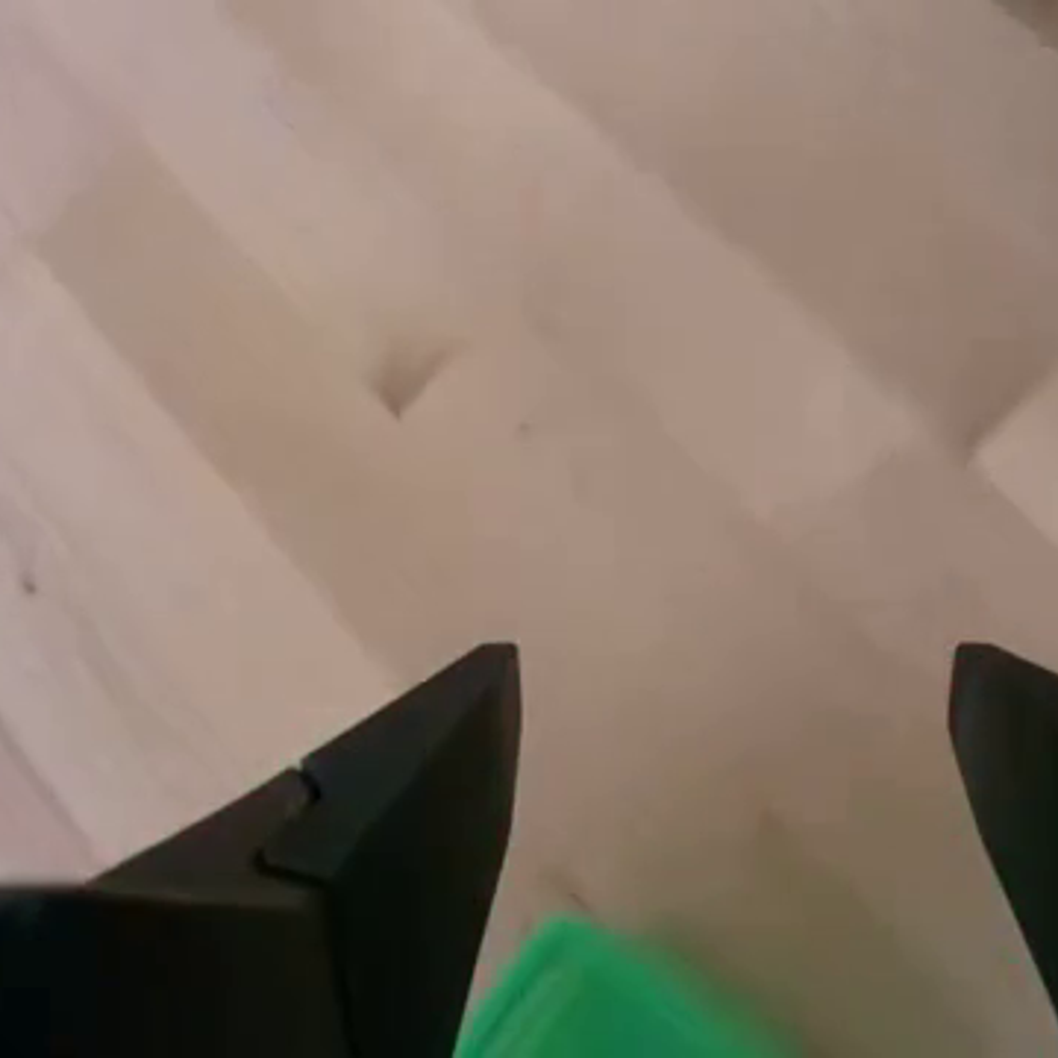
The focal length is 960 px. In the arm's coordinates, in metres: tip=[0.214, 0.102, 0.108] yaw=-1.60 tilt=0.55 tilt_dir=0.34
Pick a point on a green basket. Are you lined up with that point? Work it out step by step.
Green basket: pixel (592, 997)
Spot straight below the gripper: (812, 675)
Gap right in the picture ~ -0.052 m
Gap up in the picture ~ -0.076 m
Picture right, in the arm's axes = (cos(yaw), sin(yaw)) = (cos(-1.60), sin(-1.60)) = (-0.029, -1.000)
Picture up, in the arm's axes = (-sin(yaw), cos(yaw)) = (1.000, -0.029)
Move = gap right * picture right + gap up * picture up = -0.052 * (-0.029, -1.000) + (-0.076) * (1.000, -0.029) = (-0.074, 0.054) m
Target = tip + move = (0.214, 0.102) + (-0.074, 0.054) = (0.140, 0.156) m
Distance to move = sqrt((-0.074)**2 + 0.054**2) = 0.092 m
Lined up (within 0.02 m)? 0.092 >= 0.02, so no
